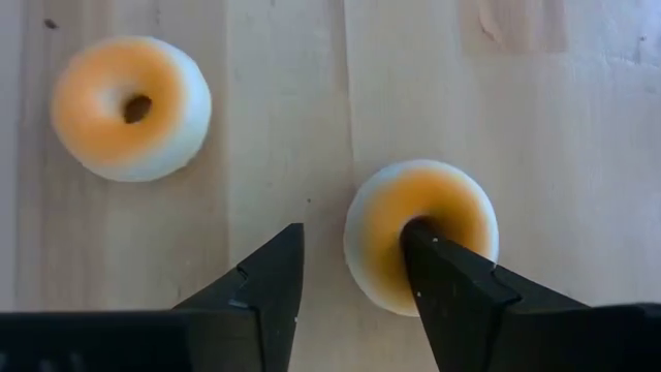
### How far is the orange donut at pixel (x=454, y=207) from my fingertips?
31 mm

